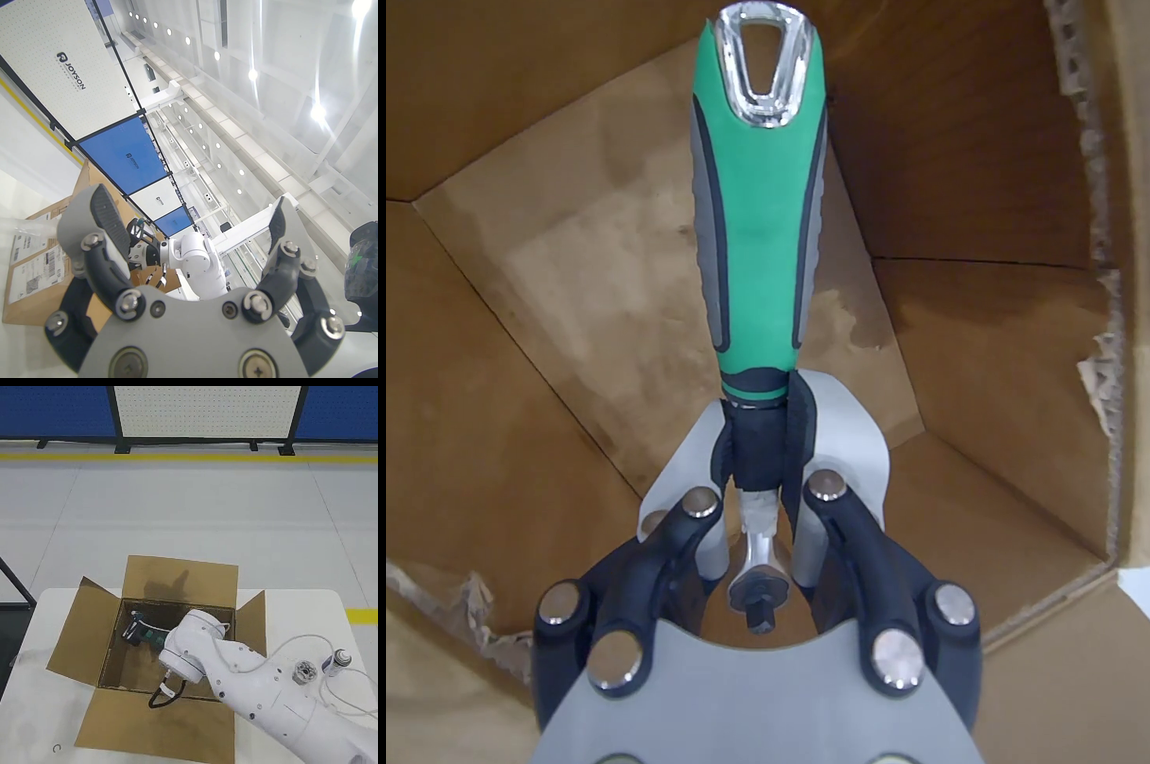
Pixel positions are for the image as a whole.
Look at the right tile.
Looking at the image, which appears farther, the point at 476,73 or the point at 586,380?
the point at 586,380

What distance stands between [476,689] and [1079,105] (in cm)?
24.1

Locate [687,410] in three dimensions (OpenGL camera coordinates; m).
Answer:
(-0.056, -0.022, -0.257)

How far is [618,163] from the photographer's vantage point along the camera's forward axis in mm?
201

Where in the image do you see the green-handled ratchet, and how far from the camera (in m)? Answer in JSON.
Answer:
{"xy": [758, 228], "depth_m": 0.085}

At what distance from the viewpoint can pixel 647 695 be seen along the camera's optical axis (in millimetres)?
52

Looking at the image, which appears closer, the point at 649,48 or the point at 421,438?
the point at 421,438

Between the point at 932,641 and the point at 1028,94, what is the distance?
0.143 metres

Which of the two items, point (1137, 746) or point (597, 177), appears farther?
point (597, 177)

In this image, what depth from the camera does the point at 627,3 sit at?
5.23 inches

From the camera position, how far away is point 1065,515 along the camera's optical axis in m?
0.182

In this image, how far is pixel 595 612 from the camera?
69mm

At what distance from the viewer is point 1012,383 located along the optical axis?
0.579 feet

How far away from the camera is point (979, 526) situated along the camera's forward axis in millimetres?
212

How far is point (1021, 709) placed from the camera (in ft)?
0.491

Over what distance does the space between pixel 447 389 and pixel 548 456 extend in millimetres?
60

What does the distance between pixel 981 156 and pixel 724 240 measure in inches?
4.26

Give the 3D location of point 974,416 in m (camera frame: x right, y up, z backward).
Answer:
(0.125, -0.023, -0.225)
